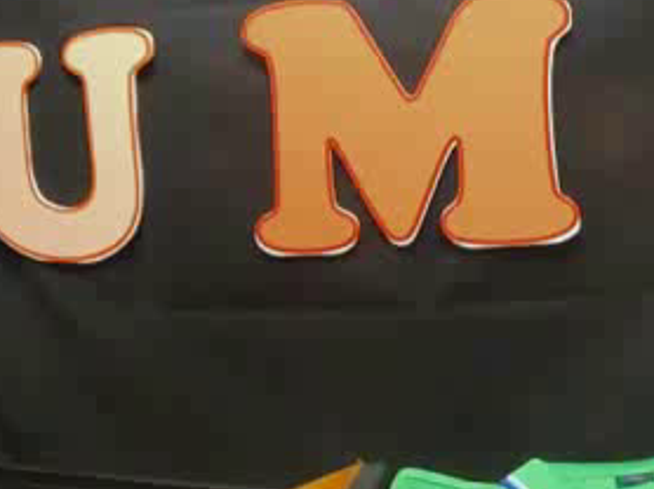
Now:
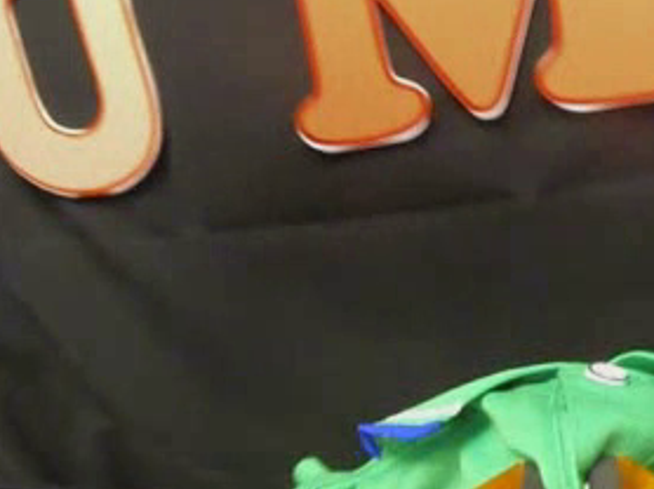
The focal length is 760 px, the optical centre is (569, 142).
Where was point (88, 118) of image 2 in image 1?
[76, 200]
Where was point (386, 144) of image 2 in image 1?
[322, 255]
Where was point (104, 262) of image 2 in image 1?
[57, 318]
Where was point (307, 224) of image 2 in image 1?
[247, 310]
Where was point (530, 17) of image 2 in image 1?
[442, 175]
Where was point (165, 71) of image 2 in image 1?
[154, 175]
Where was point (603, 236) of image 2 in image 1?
[475, 340]
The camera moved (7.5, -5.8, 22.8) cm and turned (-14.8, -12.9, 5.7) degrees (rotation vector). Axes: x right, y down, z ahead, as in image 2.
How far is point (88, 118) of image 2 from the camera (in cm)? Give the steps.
In image 1: (76, 200)
Lens distortion: too large to triangulate
Depth ≈ 64.8 cm
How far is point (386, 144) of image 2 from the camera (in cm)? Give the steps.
In image 1: (322, 255)
Lens distortion: too large to triangulate
Depth ≈ 64.5 cm
